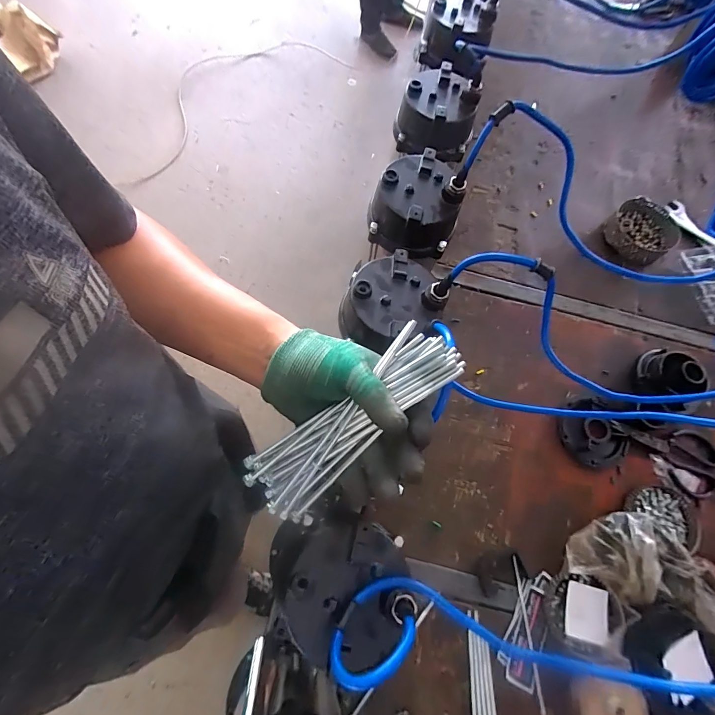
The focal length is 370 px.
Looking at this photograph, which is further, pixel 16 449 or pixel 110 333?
pixel 110 333

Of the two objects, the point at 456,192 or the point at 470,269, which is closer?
the point at 456,192

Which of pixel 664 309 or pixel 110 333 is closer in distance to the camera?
pixel 110 333

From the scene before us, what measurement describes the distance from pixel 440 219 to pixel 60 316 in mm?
399

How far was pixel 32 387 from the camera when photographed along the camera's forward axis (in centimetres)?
17.7

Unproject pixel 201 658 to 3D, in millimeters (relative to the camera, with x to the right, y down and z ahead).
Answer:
(-453, 877, 1093)

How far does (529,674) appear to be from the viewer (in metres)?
0.52

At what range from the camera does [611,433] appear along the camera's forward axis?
622 mm

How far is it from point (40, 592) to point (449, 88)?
693 millimetres

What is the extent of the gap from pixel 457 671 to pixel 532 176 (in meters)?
0.92

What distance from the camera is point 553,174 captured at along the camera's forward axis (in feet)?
2.65

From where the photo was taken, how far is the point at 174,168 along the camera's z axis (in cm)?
171.2

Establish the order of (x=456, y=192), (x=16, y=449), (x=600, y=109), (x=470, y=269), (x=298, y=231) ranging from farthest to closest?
1. (x=298, y=231)
2. (x=600, y=109)
3. (x=470, y=269)
4. (x=456, y=192)
5. (x=16, y=449)

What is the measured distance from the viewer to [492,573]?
55.7 centimetres

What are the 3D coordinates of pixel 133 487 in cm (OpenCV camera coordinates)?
(-14.4, 8.4, 24.1)

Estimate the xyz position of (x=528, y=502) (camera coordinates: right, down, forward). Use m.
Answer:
(0.272, 0.230, 0.595)

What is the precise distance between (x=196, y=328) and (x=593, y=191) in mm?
855

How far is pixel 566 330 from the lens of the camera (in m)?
0.69

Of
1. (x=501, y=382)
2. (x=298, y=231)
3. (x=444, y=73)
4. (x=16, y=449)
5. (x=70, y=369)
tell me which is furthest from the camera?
(x=298, y=231)

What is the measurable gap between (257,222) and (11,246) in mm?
1646

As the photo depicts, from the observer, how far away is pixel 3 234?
0.556ft

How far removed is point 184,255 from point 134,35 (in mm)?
2309

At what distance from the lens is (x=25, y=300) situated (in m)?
0.17
